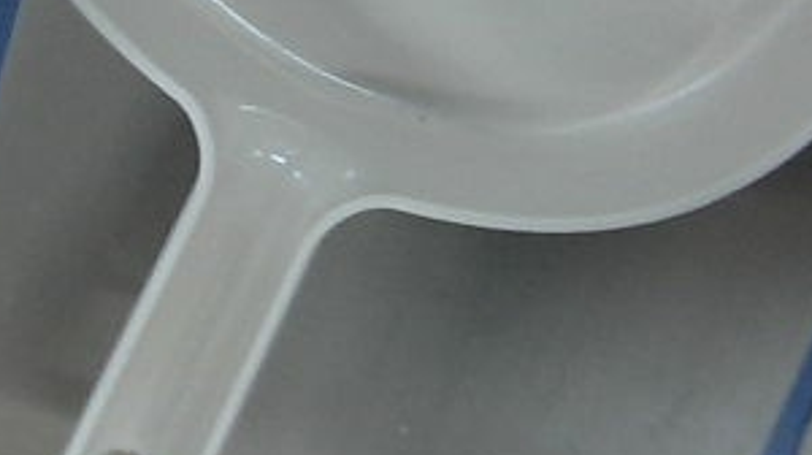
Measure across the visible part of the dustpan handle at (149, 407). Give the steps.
True size ≈ 2.8 cm
Endpoints: (100, 382), (221, 443)
Size in the image = √((221 − 100)² + (443 − 382)²) = 136 px
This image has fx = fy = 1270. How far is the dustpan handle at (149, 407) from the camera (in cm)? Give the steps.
Depth = focal length × true size / size in the image = 1270 × 2.8 / 136 = 26.1 cm
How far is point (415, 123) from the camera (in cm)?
32.5
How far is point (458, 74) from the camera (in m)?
0.326
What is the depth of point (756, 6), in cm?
31.5
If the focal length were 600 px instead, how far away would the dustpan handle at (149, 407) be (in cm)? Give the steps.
Depth = focal length × true size / size in the image = 600 × 2.8 / 136 = 12.4 cm
